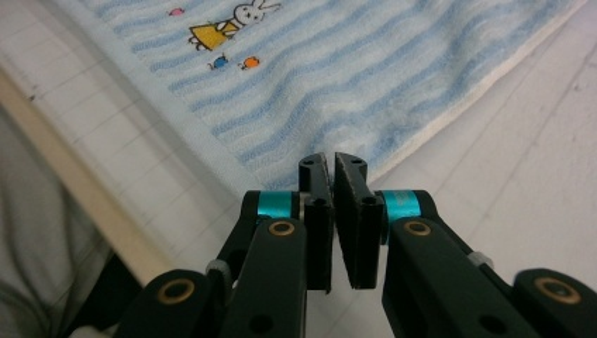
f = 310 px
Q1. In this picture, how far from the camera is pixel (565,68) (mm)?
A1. 161 millimeters

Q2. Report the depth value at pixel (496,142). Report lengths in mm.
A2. 138 millimeters

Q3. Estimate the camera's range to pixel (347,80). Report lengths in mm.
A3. 154 millimeters

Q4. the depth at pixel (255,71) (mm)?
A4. 160 millimeters

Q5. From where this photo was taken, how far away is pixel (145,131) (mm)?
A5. 141 millimeters

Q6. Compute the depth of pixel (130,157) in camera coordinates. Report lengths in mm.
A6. 135 millimeters

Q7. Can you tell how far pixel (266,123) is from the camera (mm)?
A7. 143 millimeters

